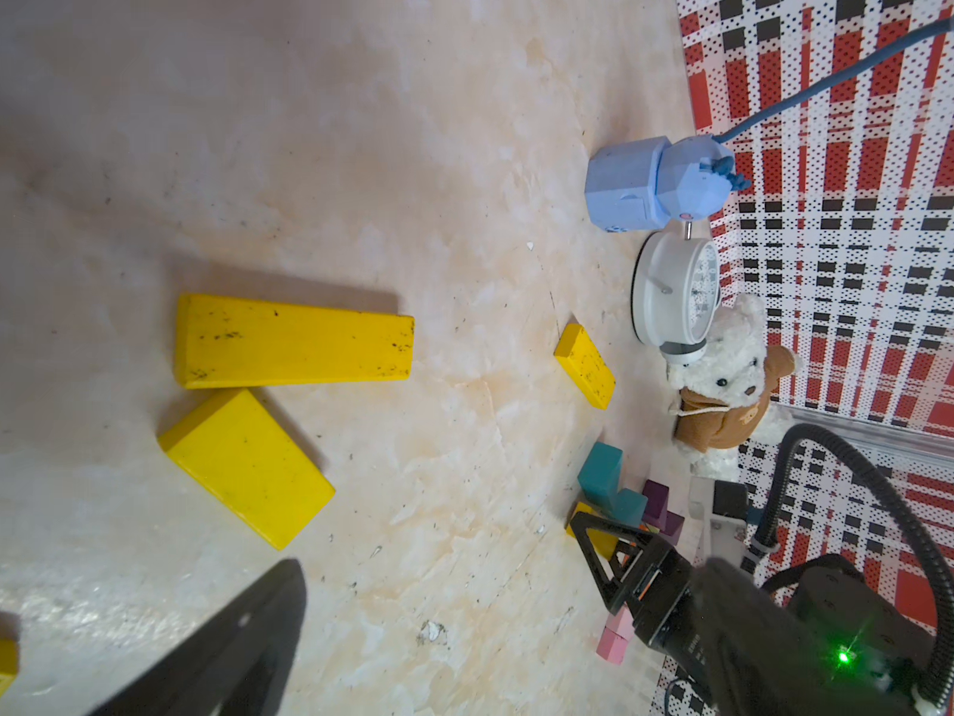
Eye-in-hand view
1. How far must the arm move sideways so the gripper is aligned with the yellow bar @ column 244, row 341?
Left 9.1 cm.
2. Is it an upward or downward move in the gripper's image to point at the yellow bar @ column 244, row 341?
Up.
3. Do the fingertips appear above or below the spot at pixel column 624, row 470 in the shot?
Below.
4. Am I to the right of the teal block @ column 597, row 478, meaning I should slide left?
Nope.
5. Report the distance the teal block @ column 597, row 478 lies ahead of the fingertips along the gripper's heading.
22.3 cm.
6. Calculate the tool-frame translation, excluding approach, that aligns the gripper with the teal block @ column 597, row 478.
Right 9.3 cm and down 17.7 cm.
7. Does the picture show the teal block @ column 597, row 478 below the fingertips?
Nope.
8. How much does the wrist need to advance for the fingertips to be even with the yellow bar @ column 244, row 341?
6.8 cm.
